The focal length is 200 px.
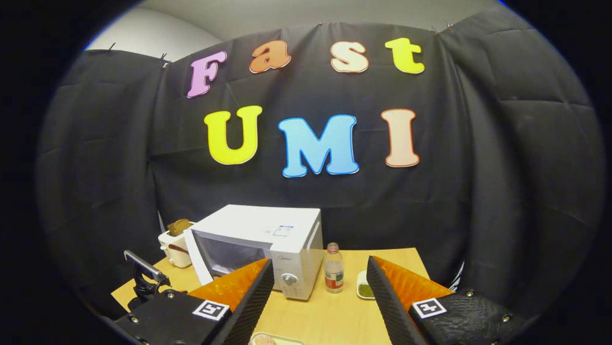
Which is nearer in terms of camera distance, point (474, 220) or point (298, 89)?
point (474, 220)

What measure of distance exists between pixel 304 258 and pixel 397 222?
520 mm

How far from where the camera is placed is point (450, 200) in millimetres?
671

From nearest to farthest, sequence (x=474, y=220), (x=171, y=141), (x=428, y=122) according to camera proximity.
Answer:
(x=474, y=220)
(x=428, y=122)
(x=171, y=141)

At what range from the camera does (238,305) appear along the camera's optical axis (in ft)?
0.241

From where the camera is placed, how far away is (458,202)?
0.654 m

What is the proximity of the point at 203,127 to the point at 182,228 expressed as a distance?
0.603 m

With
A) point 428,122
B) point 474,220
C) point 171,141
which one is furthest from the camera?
point 171,141

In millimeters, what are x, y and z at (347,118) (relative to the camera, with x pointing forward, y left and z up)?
(801, -178, 269)

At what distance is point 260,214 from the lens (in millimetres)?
701

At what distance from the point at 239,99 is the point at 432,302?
104.8 centimetres

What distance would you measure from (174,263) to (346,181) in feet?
2.965

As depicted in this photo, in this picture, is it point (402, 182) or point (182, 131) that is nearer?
point (402, 182)

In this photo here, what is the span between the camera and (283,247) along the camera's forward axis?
1.473 ft

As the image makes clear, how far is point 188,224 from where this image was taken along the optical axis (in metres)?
0.753

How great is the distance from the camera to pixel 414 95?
70.3 cm

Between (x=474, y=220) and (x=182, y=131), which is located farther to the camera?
(x=182, y=131)

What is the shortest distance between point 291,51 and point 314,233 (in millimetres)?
958

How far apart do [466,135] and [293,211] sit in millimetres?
843

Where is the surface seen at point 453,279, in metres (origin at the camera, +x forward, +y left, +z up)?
(0.683, -0.830, -0.683)

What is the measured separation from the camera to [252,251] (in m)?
0.563

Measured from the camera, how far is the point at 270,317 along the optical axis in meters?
0.391

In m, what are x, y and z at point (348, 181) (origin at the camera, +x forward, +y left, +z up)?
(0.825, -0.186, -0.046)
